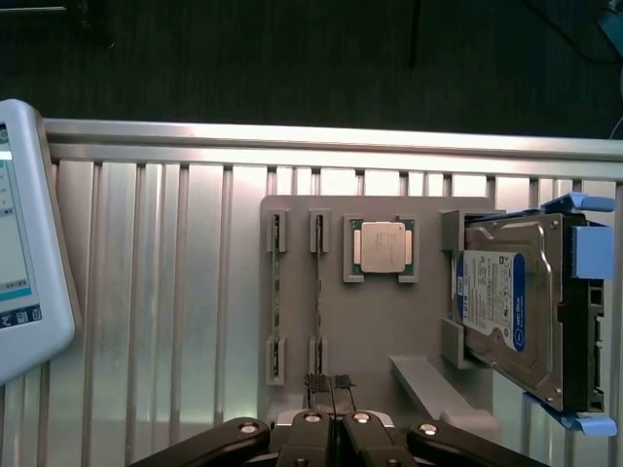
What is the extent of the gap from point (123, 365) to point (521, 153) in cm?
41.1

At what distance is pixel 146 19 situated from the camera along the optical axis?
47.53 inches

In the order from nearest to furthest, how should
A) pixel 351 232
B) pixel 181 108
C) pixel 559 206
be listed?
1. pixel 559 206
2. pixel 351 232
3. pixel 181 108

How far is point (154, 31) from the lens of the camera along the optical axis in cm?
120.4

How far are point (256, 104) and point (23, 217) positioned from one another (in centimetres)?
97.3

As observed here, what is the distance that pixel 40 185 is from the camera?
30.8cm

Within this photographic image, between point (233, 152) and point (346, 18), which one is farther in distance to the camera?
point (346, 18)

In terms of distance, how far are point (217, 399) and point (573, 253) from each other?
29.7cm

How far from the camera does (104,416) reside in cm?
34.2

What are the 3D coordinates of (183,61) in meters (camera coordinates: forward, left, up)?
(1.197, 0.400, 0.555)

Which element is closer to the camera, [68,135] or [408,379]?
[408,379]

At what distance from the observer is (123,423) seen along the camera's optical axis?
341 mm

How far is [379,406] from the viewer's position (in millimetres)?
335

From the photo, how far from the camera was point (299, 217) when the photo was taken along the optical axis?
34.0 centimetres

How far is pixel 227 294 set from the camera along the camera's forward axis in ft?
1.129

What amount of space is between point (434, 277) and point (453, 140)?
12.6 centimetres

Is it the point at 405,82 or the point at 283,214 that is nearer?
the point at 283,214

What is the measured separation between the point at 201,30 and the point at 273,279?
3.836ft

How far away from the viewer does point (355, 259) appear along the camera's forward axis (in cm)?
32.6

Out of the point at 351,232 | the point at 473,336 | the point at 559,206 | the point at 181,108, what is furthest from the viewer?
the point at 181,108

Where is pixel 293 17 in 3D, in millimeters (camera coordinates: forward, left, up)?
(1215, 55, 707)

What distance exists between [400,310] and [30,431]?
0.350 meters

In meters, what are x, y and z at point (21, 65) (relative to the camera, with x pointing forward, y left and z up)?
(1.191, 0.907, 0.542)
